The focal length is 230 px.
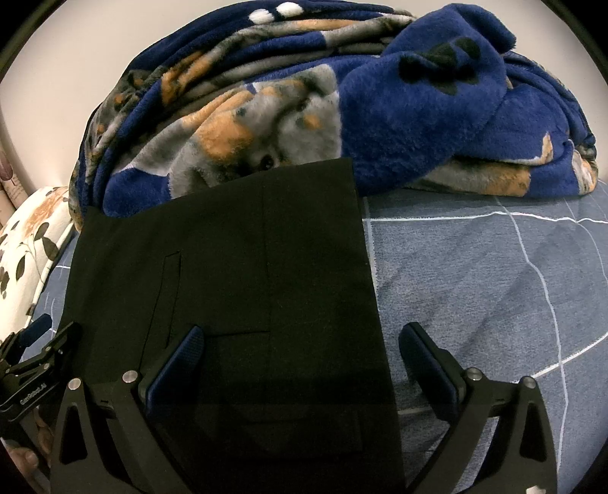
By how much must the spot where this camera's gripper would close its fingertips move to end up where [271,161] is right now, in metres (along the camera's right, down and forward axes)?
(-0.022, -0.103, 0.021)

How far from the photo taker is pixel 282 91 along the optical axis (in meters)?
0.121

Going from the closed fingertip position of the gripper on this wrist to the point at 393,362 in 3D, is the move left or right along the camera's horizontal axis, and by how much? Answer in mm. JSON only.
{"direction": "right", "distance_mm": 44}

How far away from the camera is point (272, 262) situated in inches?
4.22

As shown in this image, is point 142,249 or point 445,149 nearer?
point 445,149

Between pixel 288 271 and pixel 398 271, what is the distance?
0.228ft

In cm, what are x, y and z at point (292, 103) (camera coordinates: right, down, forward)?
(-0.6, -9.8, 12.6)

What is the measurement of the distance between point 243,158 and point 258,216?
2.20 inches

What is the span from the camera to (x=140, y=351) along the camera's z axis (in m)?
0.105

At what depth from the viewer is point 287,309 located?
0.098 meters

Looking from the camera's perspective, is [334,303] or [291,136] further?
[291,136]

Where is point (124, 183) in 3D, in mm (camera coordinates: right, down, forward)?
(-165, -69, 163)

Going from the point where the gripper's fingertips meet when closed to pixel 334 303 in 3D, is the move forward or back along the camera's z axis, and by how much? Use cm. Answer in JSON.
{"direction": "back", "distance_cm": 3.6}

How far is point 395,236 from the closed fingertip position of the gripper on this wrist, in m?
0.081

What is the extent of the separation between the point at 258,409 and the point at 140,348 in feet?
0.270

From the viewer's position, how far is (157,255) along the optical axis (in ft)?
0.443

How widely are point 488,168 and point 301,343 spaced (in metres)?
0.176

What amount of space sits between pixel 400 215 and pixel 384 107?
78mm

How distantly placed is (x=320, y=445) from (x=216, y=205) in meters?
0.129

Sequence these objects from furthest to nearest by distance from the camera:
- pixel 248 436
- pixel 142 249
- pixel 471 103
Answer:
pixel 142 249
pixel 471 103
pixel 248 436

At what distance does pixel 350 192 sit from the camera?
0.106 metres

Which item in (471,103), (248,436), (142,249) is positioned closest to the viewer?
(248,436)

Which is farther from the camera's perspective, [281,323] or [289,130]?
[289,130]

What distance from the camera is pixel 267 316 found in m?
0.099

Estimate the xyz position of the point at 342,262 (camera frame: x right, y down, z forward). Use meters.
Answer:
(0.017, 0.002, 0.098)

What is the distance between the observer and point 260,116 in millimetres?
126

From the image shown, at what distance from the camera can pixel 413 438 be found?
0.242ft
